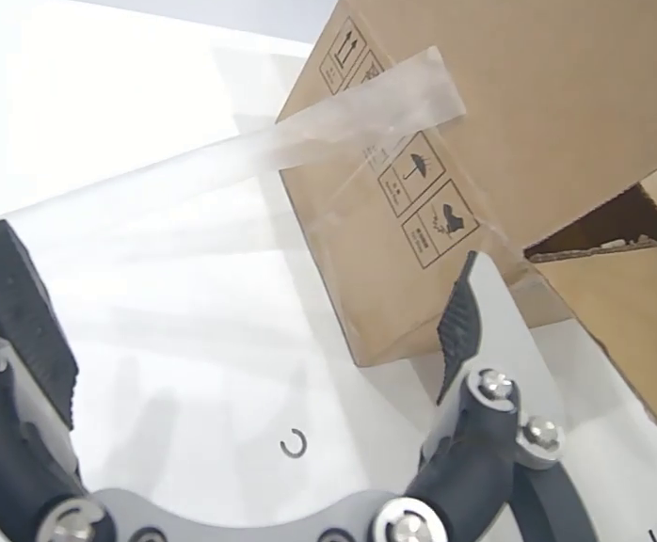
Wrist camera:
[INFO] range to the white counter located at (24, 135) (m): 0.314
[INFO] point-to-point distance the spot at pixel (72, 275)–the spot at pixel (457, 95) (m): 0.263
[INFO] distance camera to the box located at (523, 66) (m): 0.215
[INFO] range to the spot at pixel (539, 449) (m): 0.090
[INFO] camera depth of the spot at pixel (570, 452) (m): 0.411
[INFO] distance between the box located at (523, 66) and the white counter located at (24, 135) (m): 0.345
